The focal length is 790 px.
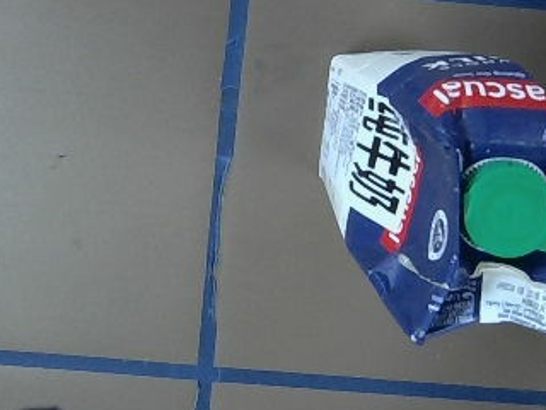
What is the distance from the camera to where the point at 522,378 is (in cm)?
50.4

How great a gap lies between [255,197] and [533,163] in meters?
0.211

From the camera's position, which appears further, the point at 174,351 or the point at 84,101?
the point at 174,351

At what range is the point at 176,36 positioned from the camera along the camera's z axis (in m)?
0.430

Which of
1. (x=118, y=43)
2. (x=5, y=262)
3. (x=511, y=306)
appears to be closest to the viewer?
(x=511, y=306)

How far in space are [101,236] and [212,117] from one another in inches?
3.82

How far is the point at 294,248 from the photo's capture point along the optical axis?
0.472 metres

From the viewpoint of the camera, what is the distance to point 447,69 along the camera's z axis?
0.302 m

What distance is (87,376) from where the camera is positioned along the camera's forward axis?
1.617 feet

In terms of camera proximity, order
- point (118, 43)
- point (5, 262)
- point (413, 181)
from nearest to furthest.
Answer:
point (413, 181) → point (118, 43) → point (5, 262)

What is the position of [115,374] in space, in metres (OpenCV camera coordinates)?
(-0.097, 0.103, 0.493)

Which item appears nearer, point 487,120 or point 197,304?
point 487,120

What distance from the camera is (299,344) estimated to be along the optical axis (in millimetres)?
491

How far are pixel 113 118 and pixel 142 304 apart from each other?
11.5 centimetres

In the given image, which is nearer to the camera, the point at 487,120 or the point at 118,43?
the point at 487,120

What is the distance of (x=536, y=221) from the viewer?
26.6cm

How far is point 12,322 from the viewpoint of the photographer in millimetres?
479

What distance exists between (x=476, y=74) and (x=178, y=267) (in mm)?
240

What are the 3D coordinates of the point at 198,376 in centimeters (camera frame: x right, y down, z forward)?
(-4.6, 10.4, 49.6)

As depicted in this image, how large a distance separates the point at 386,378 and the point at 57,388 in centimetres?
20.2

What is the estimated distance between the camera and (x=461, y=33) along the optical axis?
0.436m

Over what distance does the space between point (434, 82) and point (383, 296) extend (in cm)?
8.1

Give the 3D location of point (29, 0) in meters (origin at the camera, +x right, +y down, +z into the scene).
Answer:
(-0.133, -0.111, 0.420)
